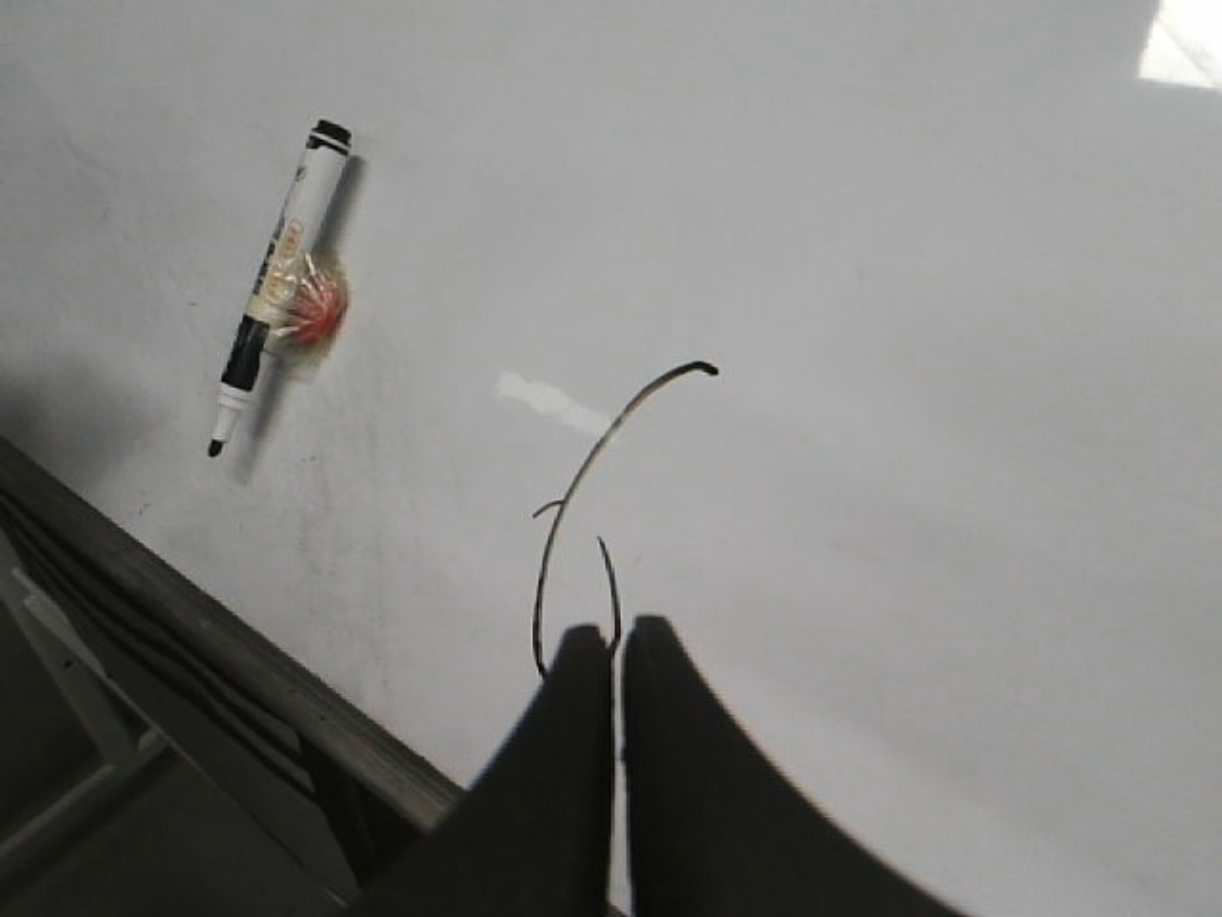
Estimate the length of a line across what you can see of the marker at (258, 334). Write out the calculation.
Physical size ≈ 13.9 cm
Opposite edges: (213, 456), (336, 125)
Size in pixels = √((336 - 213)² + (456 - 125)²) = 353 px
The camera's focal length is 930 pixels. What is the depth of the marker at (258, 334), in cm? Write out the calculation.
Distance = focal length × physical size / size in pixels = 930 × 13.9 / 353 = 36.6 cm
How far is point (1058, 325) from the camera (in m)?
0.241
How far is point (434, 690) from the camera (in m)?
0.336
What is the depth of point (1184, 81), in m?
0.233
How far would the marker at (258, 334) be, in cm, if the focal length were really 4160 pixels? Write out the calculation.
Distance = focal length × physical size / size in pixels = 4160 × 13.9 / 353 = 163.8 cm
